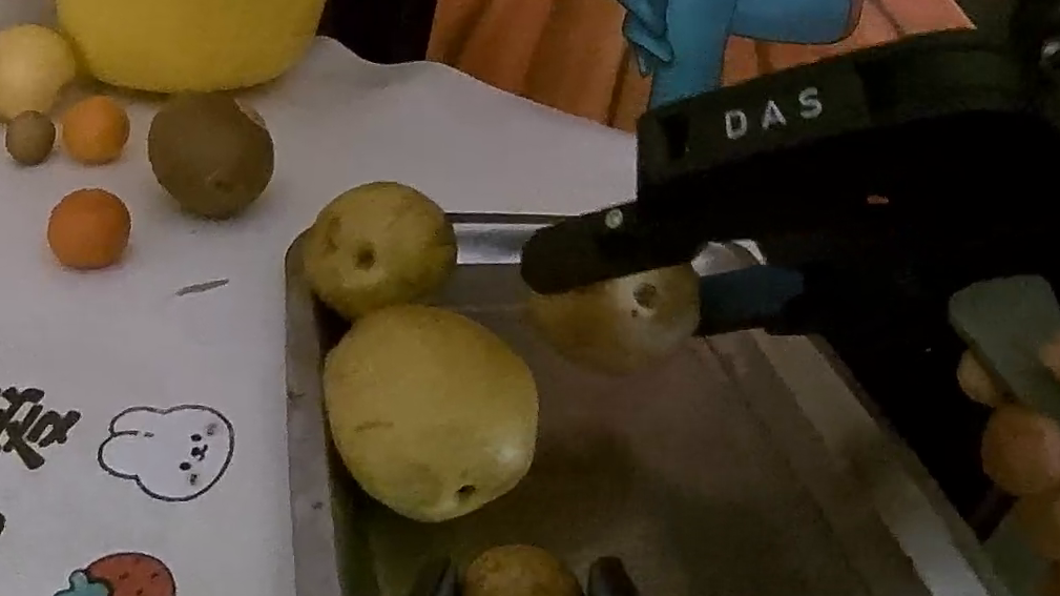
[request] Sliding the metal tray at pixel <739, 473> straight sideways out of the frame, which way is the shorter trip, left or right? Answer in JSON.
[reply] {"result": "right"}
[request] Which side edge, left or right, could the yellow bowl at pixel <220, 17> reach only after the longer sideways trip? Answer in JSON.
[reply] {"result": "right"}
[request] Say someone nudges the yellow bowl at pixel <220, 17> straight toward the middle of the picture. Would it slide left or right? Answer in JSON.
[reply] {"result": "right"}
